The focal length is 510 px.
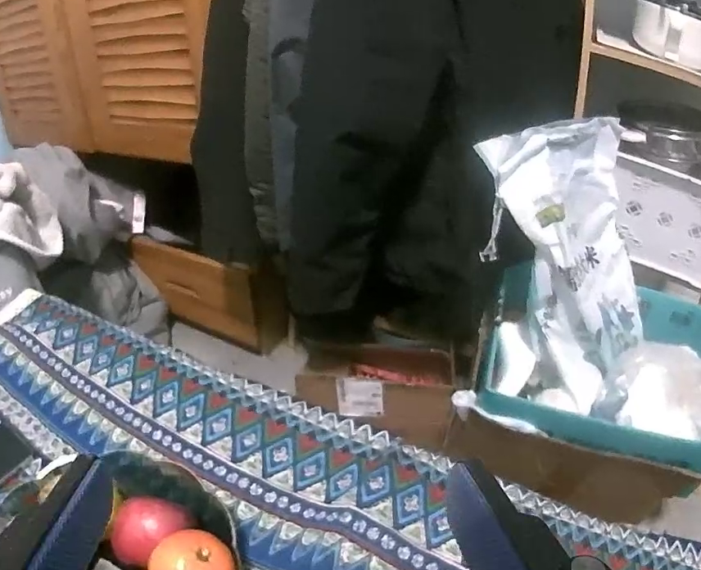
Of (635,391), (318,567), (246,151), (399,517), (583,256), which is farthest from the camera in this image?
(246,151)

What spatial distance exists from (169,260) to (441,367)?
0.598 metres

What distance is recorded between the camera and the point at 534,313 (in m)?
0.608

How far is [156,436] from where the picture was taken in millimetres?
479

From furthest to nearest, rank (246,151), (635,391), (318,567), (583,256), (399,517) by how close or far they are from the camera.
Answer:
(246,151) > (583,256) > (635,391) > (399,517) > (318,567)

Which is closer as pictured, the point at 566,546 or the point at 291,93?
the point at 566,546

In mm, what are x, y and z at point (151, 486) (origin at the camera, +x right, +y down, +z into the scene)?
(-186, 191, 425)

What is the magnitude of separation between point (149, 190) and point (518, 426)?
0.939m

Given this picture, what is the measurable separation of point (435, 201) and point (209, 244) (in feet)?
1.175

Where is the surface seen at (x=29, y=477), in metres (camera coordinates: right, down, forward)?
(-0.334, 0.199, 0.424)

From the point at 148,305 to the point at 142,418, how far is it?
0.606 metres

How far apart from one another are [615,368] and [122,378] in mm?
593

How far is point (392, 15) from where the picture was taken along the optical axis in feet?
1.700

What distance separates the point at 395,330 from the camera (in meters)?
0.979

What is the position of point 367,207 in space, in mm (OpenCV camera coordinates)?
(22, -99, 646)

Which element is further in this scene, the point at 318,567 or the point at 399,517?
the point at 399,517

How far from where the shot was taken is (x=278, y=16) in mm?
553

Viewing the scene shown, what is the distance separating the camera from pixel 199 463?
1.495ft

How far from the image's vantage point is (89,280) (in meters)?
0.937

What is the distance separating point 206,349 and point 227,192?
47.6cm

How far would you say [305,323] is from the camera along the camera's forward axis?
1001 mm

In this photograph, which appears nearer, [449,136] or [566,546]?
[566,546]

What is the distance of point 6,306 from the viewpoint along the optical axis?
0.606 meters
